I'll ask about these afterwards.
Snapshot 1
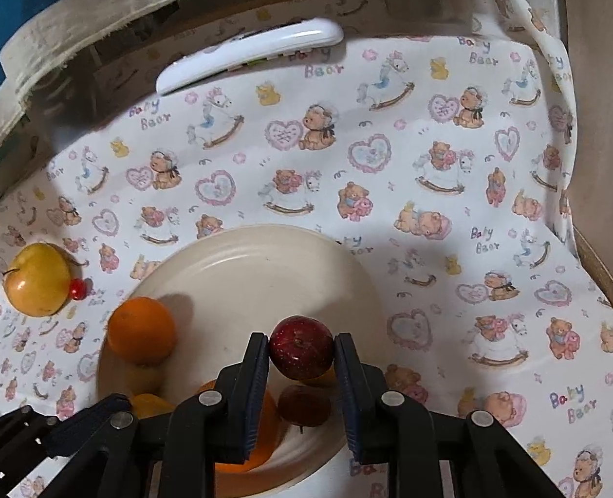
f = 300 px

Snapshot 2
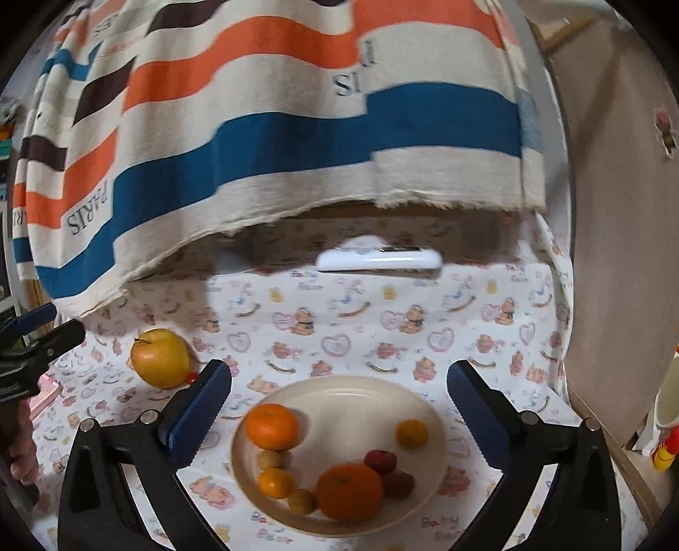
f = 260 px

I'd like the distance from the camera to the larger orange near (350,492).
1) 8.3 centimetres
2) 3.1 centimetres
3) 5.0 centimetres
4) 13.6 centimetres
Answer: 4
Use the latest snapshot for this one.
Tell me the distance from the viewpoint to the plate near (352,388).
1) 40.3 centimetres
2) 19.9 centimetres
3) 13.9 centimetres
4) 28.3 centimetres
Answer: 4
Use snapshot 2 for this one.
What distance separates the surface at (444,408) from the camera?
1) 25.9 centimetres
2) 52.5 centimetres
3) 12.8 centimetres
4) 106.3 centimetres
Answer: 1
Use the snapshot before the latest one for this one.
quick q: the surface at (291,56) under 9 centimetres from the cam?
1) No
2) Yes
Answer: 1
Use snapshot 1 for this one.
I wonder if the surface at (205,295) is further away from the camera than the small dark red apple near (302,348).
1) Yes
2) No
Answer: 1
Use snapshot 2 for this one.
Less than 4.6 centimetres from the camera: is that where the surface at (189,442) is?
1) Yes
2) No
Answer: 2
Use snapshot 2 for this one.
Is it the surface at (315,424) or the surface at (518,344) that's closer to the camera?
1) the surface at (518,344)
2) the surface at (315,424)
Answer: 2
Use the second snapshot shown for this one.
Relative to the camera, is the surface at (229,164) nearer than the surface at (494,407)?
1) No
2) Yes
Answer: 1
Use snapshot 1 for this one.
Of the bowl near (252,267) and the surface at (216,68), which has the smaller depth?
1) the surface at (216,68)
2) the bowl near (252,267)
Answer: 1
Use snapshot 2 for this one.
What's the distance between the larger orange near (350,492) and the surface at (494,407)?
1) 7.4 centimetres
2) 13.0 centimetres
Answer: 2
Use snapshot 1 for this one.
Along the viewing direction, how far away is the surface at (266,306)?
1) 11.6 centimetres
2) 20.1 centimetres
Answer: 2
